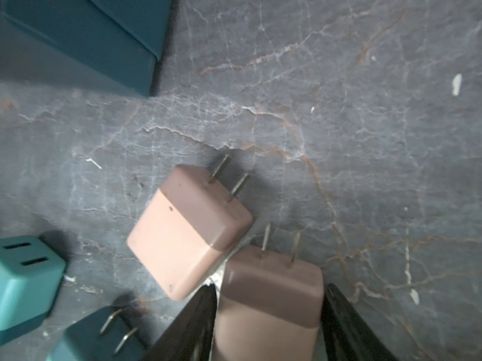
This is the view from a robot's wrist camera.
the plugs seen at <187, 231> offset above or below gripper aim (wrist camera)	30 mm up
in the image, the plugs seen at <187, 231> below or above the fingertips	above
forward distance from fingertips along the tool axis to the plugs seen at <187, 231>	6 mm
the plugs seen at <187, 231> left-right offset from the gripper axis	35 mm left
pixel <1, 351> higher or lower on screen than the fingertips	lower
